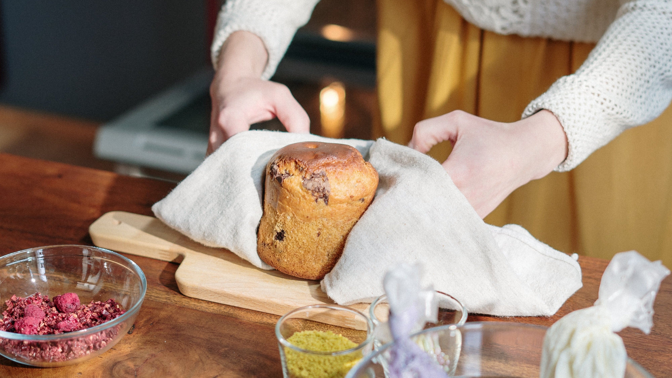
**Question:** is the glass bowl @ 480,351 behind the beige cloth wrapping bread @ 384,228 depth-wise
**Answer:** nope

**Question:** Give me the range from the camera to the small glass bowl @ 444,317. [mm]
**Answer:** 700

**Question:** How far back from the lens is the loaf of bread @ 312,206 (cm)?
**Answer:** 78

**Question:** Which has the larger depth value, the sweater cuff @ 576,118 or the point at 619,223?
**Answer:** point at 619,223

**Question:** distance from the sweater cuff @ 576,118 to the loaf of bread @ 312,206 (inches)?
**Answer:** 12

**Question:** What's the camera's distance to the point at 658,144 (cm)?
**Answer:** 112

